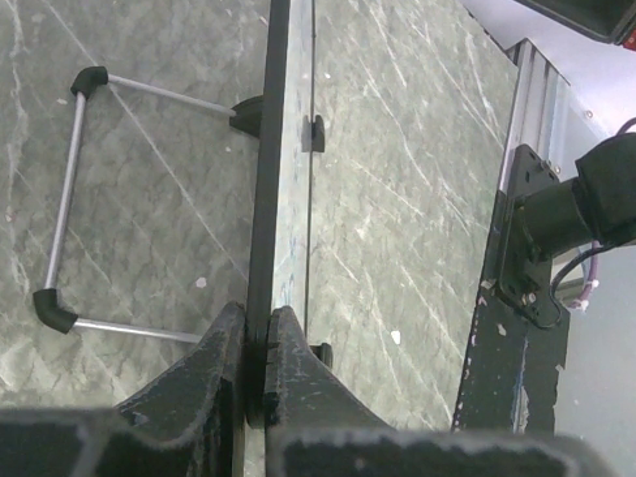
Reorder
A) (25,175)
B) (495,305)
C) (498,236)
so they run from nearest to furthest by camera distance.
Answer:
(25,175) < (495,305) < (498,236)

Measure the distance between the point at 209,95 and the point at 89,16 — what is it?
0.088m

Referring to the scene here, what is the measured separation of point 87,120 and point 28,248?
0.086m

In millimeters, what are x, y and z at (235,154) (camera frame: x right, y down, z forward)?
(-56, -56, 378)

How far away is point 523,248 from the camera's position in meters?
0.544

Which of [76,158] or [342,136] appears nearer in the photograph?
[76,158]

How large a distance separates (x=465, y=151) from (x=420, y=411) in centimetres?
26.6

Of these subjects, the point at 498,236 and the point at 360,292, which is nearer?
the point at 360,292

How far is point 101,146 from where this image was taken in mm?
318

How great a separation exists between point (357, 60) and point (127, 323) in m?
0.316

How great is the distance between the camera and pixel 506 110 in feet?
2.095

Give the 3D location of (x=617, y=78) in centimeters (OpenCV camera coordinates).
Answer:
(38.3, -20.5, 74.5)

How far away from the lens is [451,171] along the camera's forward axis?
0.532m

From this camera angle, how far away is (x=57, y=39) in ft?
1.057

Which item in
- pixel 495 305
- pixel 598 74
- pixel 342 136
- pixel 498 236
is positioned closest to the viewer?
pixel 342 136

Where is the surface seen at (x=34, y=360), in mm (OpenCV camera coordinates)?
(-137, 59, 261)

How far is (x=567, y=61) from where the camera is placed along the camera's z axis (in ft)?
2.433

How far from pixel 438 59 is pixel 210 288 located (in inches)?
14.87

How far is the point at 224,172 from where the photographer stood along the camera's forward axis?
0.367 meters

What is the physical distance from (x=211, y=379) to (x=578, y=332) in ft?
1.839

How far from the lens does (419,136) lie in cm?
51.8

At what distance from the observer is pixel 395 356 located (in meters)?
0.411

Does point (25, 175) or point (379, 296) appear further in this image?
point (379, 296)
